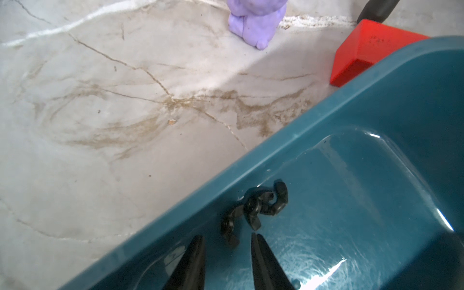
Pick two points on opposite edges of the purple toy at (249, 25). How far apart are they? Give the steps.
Actual size: about 3.6 cm
Edge pixels: (228, 25), (278, 25)
Size in the image = 278 - 228 = 50 px
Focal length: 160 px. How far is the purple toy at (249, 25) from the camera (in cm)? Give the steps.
Distance = focal length * actual size / size in the image = 160 * 3.6 / 50 = 11.5 cm
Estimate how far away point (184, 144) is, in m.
0.120
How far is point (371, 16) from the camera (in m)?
0.114
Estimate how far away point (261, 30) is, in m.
0.116
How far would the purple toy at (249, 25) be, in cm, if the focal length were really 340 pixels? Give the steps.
Distance = focal length * actual size / size in the image = 340 * 3.6 / 50 = 24.5 cm
